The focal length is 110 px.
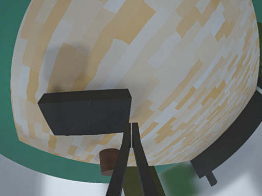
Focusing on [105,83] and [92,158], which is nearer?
[105,83]

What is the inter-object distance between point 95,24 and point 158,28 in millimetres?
84

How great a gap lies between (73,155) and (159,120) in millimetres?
264

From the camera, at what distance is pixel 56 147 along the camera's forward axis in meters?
0.218

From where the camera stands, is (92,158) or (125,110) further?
(92,158)

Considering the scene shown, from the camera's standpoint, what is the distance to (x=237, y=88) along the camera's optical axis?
0.908 ft

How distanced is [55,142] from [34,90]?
0.150m

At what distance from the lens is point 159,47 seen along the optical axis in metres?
0.141

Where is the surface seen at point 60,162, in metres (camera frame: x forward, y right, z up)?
(1.824, -1.680, -1.547)

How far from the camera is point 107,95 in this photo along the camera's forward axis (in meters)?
0.147

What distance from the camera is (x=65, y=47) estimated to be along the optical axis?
0.110 meters

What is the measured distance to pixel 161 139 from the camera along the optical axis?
29.5 centimetres

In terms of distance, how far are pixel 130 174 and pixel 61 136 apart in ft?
6.778

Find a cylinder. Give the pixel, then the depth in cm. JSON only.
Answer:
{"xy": [108, 161], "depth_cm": 22.8}

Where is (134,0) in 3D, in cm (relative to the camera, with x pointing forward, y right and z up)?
(9.5, 0.4, 12.3)

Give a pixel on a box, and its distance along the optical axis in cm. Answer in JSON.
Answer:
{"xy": [86, 112], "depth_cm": 14.2}

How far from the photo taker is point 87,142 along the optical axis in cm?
22.7

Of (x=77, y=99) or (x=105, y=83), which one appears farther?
(x=105, y=83)

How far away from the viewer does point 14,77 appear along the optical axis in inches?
3.94
